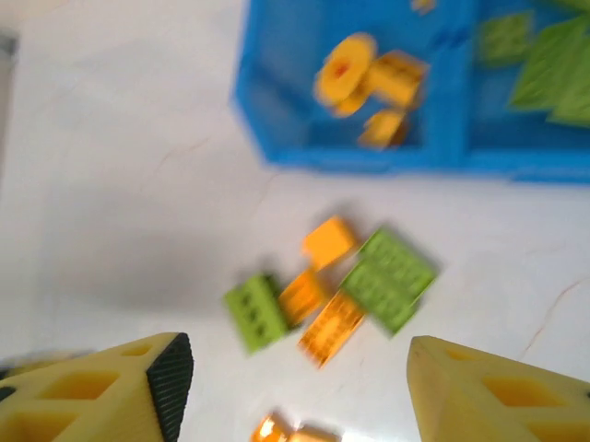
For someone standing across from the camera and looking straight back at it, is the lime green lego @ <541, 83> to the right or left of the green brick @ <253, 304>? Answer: left
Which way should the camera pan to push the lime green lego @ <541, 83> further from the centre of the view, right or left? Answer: left
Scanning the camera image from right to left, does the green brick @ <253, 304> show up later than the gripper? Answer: yes
